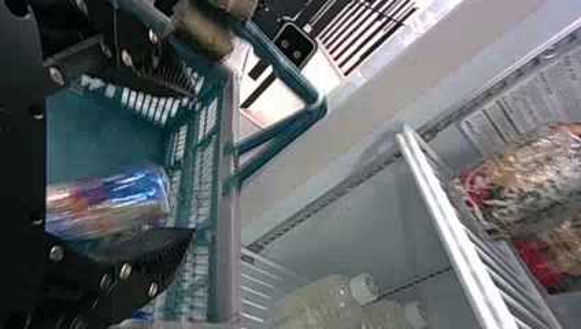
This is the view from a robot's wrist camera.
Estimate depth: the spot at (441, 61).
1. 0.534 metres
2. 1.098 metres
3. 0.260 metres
3
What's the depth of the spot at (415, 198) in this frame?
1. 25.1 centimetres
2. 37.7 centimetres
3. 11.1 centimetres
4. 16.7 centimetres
2
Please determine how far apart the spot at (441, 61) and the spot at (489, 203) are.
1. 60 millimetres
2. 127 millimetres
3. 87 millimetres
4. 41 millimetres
2
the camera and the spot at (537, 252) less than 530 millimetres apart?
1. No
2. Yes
2
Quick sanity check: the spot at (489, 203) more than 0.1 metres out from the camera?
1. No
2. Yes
2
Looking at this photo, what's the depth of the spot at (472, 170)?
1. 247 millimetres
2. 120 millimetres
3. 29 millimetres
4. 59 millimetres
1
